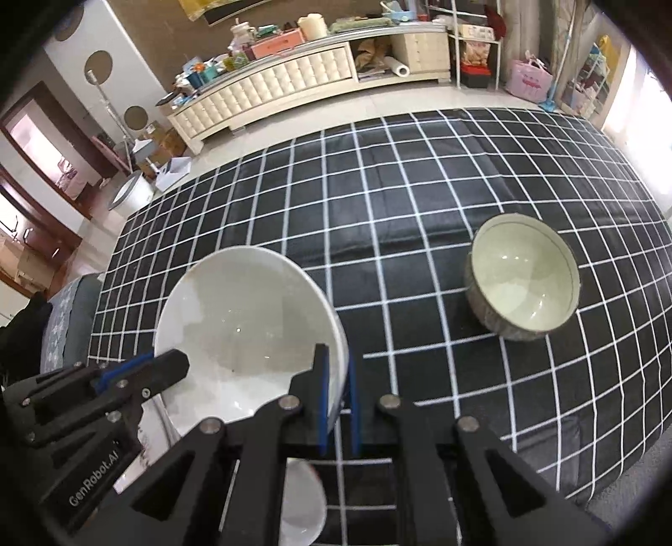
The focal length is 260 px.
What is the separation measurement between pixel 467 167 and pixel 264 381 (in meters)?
0.315

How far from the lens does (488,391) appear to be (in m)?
0.168

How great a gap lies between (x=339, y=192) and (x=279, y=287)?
0.197 m

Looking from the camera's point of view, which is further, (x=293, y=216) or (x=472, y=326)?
(x=293, y=216)

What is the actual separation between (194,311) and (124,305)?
324 millimetres

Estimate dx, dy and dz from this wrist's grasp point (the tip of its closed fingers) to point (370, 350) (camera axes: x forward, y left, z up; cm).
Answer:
(7.9, -2.7, -1.8)

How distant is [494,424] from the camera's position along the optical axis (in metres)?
0.155

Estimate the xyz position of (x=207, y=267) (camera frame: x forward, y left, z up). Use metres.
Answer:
(0.127, 0.071, 0.010)

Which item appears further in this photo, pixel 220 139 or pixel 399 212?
pixel 220 139

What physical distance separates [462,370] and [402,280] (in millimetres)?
96

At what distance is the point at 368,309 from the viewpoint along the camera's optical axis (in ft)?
0.735

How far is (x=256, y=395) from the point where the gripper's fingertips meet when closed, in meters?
0.058

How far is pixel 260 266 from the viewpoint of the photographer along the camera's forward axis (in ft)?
0.418

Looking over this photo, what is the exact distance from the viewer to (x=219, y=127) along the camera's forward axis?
1.262 m

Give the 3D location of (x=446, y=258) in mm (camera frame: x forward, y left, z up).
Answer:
(225, -103, 25)

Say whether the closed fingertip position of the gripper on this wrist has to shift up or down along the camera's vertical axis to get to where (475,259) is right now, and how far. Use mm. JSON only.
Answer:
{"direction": "up", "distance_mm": 56}

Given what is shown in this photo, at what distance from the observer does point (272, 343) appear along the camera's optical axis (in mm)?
143

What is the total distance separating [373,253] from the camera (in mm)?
246

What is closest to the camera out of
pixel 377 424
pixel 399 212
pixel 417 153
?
pixel 377 424

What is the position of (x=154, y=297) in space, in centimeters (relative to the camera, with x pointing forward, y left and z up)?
(30.2, 26.2, -1.8)

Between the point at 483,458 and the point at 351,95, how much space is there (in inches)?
65.94

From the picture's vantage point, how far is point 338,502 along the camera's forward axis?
15.6 centimetres

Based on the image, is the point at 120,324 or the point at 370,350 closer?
the point at 370,350

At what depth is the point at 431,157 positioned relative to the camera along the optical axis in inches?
11.19

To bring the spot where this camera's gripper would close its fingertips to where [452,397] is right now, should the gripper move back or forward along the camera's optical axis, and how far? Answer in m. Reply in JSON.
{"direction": "forward", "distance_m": 0.045}

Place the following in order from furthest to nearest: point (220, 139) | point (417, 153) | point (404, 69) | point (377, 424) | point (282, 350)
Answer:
1. point (220, 139)
2. point (404, 69)
3. point (417, 153)
4. point (282, 350)
5. point (377, 424)

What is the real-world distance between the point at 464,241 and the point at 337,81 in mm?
1447
